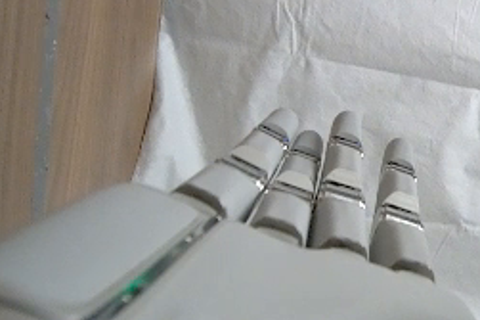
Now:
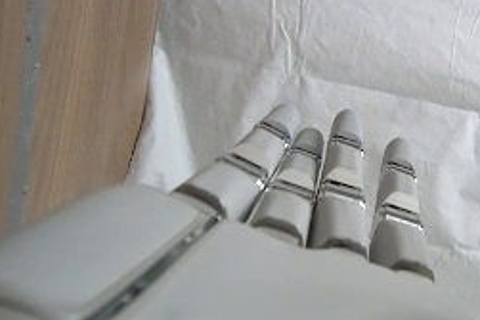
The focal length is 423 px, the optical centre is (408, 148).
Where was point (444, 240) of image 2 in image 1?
[450, 217]
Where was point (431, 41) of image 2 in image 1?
[434, 19]
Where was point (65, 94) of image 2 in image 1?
[81, 74]
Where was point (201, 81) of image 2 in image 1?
[208, 65]
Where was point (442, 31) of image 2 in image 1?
[445, 10]
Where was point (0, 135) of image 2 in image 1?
[23, 110]
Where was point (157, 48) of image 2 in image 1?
[163, 33]
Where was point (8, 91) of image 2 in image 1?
[29, 67]
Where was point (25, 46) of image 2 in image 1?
[44, 24]
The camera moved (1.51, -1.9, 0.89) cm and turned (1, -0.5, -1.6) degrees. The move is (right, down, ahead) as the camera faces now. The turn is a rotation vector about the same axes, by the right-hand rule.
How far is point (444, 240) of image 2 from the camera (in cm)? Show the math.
Match in image 1: (450, 217)
Lens distortion: small, but non-square pixels can throw off triangulation
Estimated depth ≈ 68.3 cm
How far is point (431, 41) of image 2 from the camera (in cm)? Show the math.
Match in image 1: (434, 19)
Lens distortion: small, but non-square pixels can throw off triangulation
Estimated depth ≈ 63.7 cm
